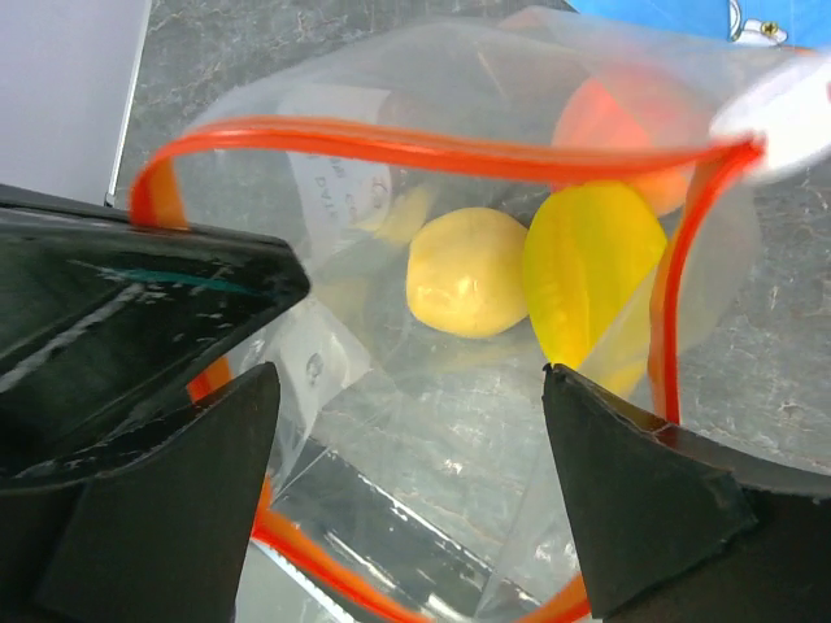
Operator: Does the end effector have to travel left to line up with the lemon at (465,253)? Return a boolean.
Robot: false
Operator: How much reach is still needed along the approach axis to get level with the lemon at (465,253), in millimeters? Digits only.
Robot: 117
